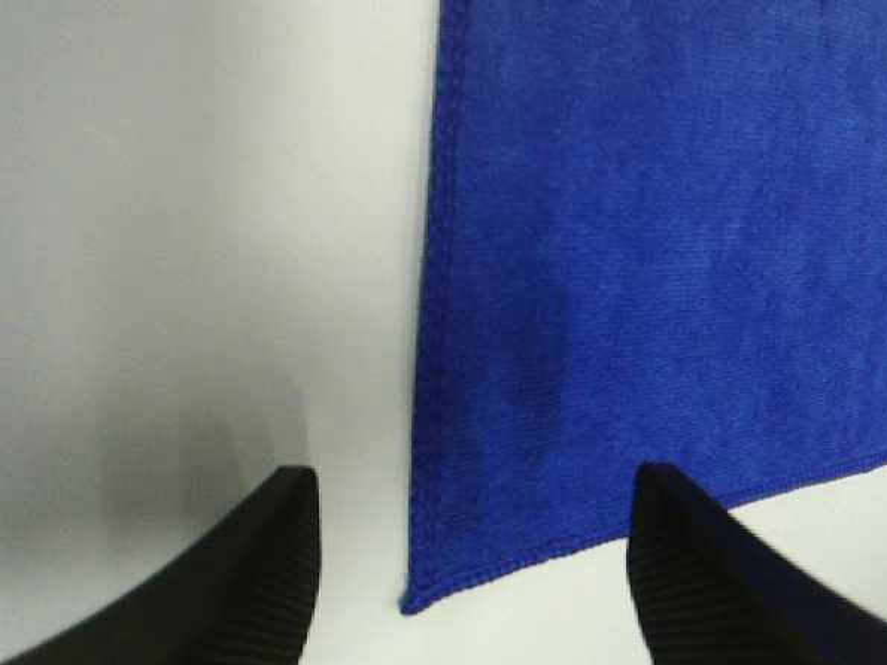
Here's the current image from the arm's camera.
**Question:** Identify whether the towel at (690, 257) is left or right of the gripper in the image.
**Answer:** right

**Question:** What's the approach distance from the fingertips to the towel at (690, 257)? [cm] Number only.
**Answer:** 5.5

